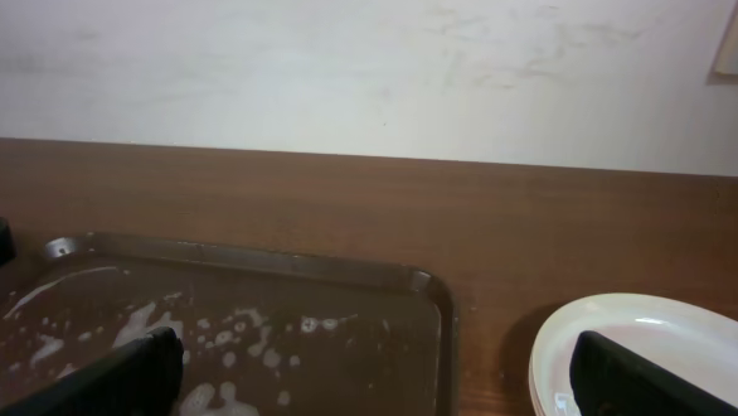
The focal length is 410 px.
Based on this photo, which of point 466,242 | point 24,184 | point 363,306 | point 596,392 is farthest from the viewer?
point 24,184

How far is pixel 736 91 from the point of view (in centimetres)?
51.0

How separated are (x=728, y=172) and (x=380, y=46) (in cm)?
51.8

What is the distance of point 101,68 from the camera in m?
0.633

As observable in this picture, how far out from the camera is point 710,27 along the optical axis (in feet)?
1.586

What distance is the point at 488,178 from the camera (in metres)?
0.566

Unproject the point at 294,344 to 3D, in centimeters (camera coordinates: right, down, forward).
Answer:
(-5.7, 10.4, 31.5)

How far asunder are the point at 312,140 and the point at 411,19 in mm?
229

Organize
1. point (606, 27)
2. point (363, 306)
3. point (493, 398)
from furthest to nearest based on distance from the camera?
point (606, 27) → point (363, 306) → point (493, 398)

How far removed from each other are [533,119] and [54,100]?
76.2 cm

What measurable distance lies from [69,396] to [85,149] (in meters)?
0.759

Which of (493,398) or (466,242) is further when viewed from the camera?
(466,242)

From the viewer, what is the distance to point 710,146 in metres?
0.549

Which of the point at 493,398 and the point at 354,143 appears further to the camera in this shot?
the point at 354,143

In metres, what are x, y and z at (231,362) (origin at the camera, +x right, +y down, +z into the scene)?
(-0.101, 0.113, 0.302)

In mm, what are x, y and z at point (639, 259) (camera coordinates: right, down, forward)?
(271, 51, 404)

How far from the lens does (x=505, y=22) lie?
1.711ft

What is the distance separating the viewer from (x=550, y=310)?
345 mm

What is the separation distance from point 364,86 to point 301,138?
0.131 m

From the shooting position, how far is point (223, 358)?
0.305 m

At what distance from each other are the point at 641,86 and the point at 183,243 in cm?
59.4

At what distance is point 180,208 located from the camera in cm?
50.4

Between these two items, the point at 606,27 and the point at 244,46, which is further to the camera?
the point at 244,46
